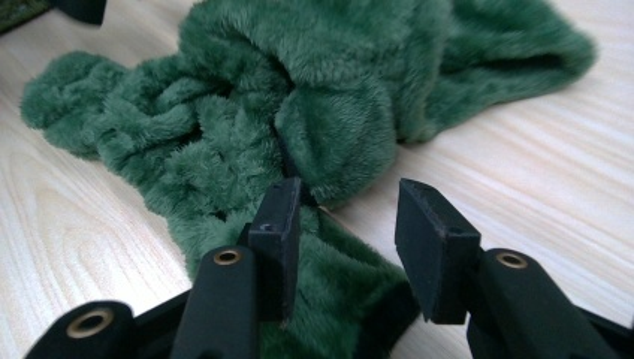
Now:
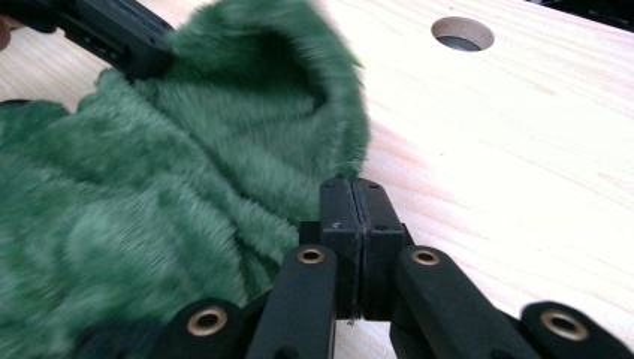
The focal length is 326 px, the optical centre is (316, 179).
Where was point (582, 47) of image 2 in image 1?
out of view
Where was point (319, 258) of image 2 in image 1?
on the gripper
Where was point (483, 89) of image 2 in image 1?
out of view
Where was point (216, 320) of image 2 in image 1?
on the gripper
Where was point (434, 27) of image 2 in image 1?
out of view
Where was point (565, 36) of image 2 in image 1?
out of view
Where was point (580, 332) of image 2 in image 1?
on the gripper
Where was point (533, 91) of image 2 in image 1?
out of view
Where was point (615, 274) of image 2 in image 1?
out of view
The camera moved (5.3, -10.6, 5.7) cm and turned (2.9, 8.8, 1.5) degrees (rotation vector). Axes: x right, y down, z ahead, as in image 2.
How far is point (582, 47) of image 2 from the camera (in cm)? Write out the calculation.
In image 1: out of view, so can't triangulate
Depth by eye ≈ 25.2 cm
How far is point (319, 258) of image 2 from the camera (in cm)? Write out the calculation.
In image 1: it moves with the camera, so can't triangulate
Depth by eye ≈ 6.9 cm
